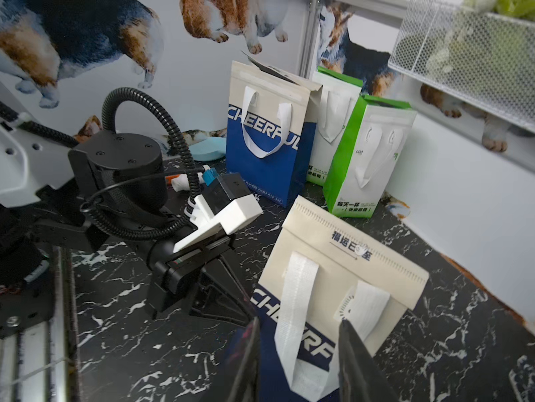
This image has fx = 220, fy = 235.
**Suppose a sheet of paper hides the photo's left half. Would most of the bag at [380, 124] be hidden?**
no

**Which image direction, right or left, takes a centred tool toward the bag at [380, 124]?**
right

